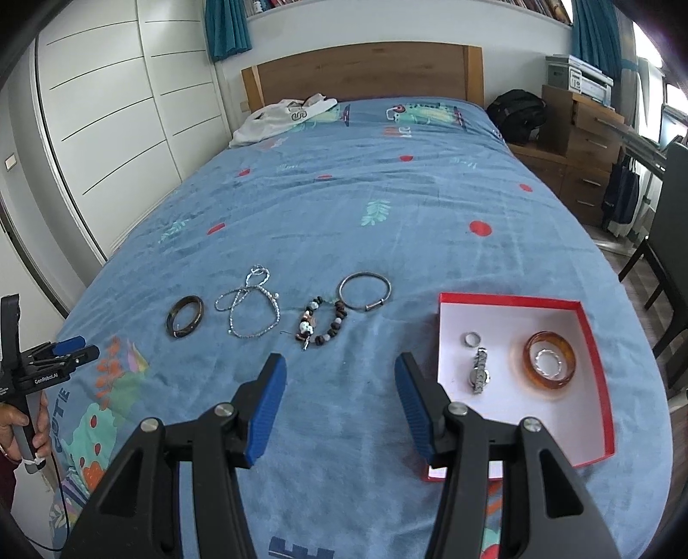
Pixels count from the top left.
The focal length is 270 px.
[request] What distance separates the blue bedspread at [430, 206] from the camera? Use centimeters.
[reply] 50 cm
[request] Check whether the distance from the camera to the watch at [480, 372] is below 10 cm. (Y/N)
[reply] N
[request] Say the depth of pixel [223, 456]. Use centimeters.
[reply] 5 cm
